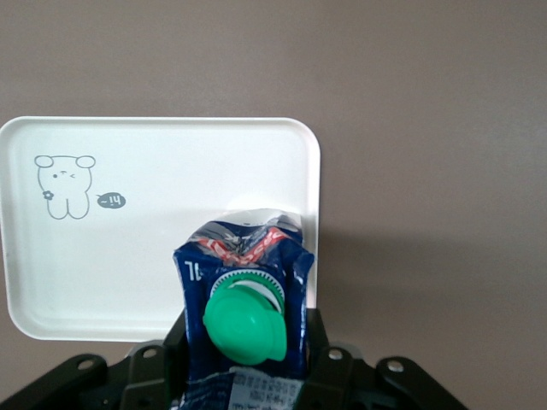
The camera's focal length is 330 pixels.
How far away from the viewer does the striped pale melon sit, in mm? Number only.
Striped pale melon not visible.
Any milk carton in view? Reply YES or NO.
YES.
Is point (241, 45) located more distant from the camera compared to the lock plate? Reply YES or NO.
Not in view.
